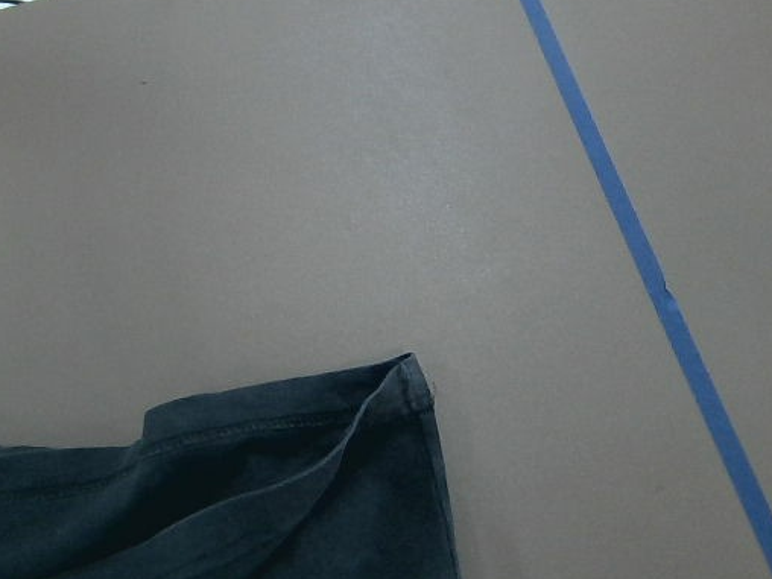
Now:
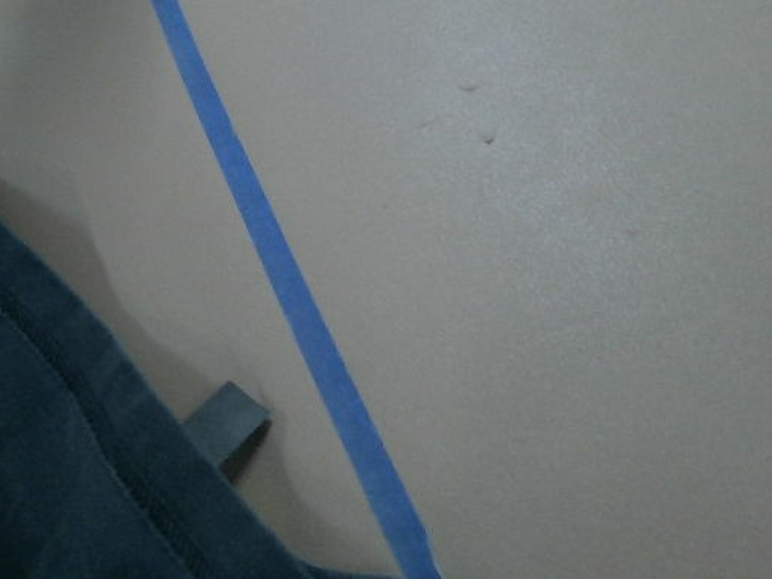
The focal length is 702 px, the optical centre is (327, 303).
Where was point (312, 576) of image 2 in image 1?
out of view
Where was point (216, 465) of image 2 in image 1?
out of view
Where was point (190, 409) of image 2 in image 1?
out of view
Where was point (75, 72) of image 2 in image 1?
out of view
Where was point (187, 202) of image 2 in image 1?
out of view
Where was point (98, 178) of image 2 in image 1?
out of view
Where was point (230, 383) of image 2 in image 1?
out of view
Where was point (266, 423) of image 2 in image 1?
out of view
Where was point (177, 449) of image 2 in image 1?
out of view
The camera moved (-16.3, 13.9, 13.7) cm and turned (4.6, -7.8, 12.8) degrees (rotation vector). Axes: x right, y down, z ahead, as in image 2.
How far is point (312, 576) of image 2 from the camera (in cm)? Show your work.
Match in image 1: out of view, so can't triangulate
Depth ≈ 16.9 cm
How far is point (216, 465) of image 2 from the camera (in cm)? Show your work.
Match in image 1: out of view, so can't triangulate
Depth ≈ 19.1 cm
